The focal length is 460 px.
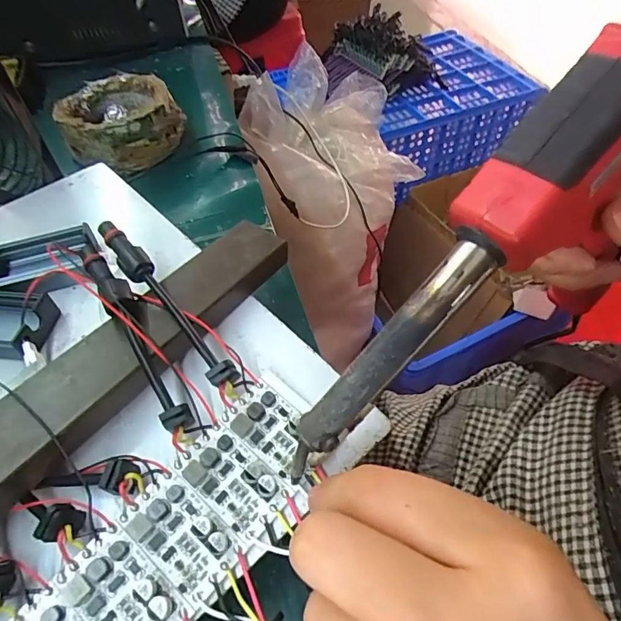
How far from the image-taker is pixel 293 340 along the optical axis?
0.210m

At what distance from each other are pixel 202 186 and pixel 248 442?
0.226 m

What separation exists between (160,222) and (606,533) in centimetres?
28.2

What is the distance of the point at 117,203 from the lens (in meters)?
0.275

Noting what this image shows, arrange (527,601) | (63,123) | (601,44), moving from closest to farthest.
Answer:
(527,601), (601,44), (63,123)

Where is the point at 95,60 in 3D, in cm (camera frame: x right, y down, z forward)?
(-21.4, -24.8, 45.2)

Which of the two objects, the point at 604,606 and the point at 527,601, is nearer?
the point at 527,601

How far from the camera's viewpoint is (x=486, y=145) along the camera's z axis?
3.617ft

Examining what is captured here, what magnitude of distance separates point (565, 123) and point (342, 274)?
1.887 feet

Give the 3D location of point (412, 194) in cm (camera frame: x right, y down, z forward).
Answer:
(23.9, -27.1, 106.4)

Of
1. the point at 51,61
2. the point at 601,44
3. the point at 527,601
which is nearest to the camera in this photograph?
the point at 527,601

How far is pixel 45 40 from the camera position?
1.425ft

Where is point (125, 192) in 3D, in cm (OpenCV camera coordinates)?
(-11.4, -7.2, 28.0)

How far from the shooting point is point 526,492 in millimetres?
275

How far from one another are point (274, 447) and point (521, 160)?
131 millimetres

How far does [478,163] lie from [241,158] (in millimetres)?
951

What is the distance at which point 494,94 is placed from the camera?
42.99 inches

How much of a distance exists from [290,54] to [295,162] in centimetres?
85.3

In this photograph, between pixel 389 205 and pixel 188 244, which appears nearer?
pixel 188 244

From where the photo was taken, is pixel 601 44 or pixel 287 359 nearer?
pixel 601 44

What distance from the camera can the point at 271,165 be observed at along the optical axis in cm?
57.0

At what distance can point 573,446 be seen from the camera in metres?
0.275

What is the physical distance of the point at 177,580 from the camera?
149 mm
